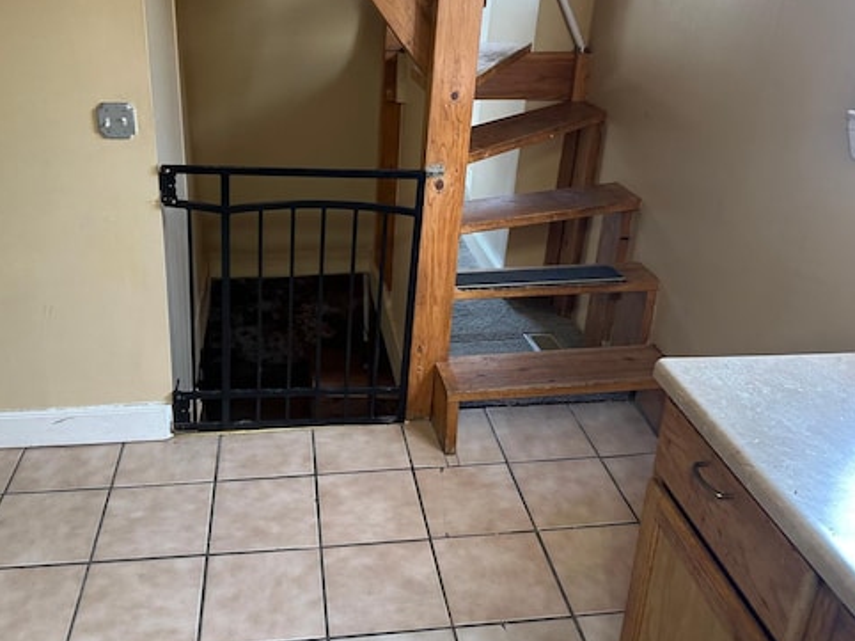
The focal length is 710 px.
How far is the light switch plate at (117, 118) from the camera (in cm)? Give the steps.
Edge pixels: (93, 120), (136, 120)
Physical size ~ 11.3 cm
Size in pixels = 136 - 93 = 43 px
Depth = focal length * physical size / size in pixels = 710 * 11.3 / 43 = 186.6 cm
